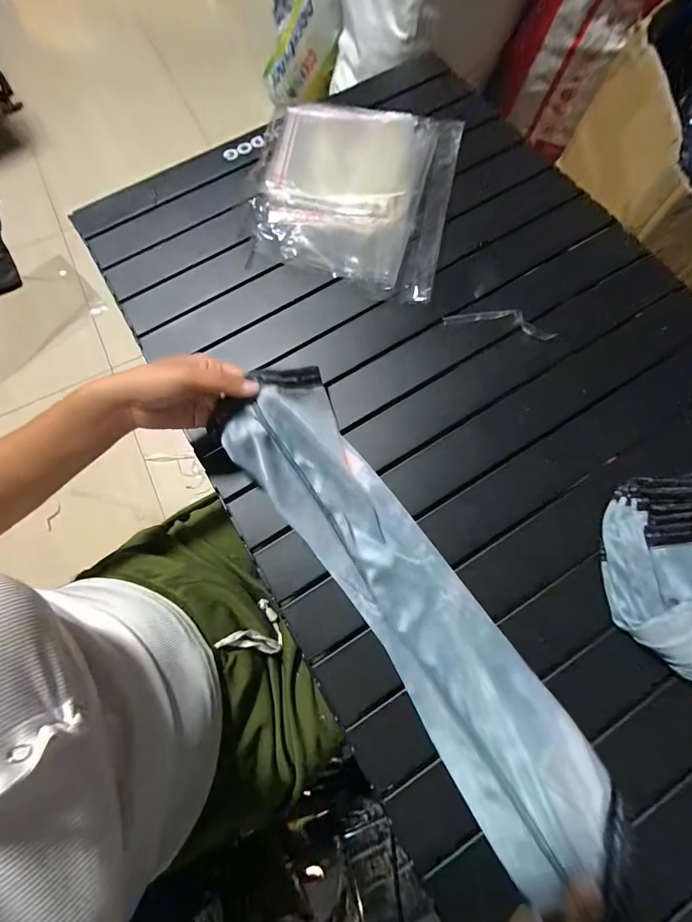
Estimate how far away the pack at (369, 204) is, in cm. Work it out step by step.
Opposite edges: (255, 177), (446, 214)
Actual size ~ 25.2 cm
Size in the image = sqrt((446 - 255)**2 + (214 - 177)**2) = 195 px
Focal length ~ 360 px
Depth = focal length * actual size / size in the image = 360 * 25.2 / 195 = 46.5 cm
